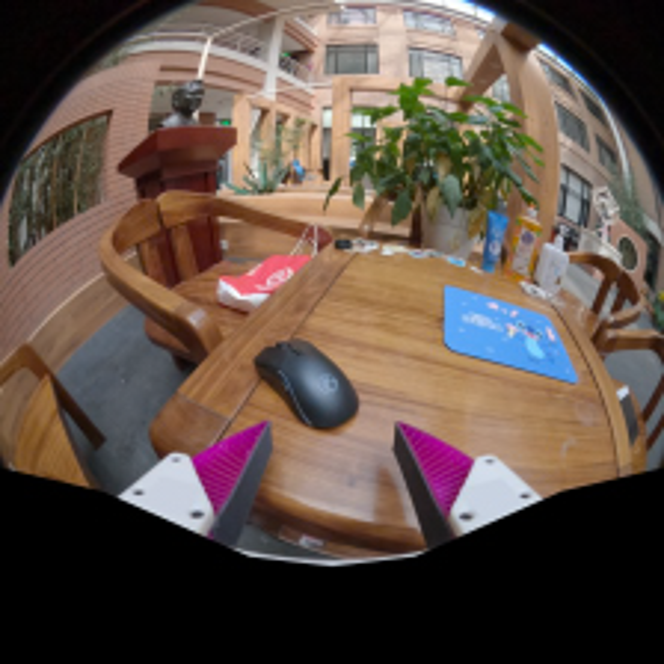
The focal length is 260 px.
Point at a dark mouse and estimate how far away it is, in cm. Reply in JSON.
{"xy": [315, 389], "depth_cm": 23.2}
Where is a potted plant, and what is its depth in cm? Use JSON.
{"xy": [455, 167], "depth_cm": 84.5}
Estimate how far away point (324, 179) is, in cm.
560.3
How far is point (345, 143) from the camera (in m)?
3.873
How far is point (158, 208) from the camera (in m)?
0.677
